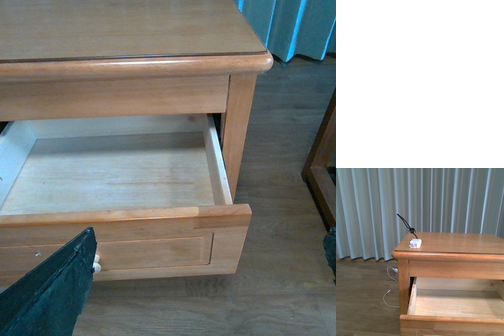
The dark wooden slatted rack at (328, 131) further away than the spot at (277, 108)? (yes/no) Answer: No
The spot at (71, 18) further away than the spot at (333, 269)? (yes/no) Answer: Yes
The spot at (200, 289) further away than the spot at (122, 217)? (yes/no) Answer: Yes
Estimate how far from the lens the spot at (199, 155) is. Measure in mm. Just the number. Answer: 504
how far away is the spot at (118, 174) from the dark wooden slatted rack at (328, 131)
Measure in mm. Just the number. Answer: 542
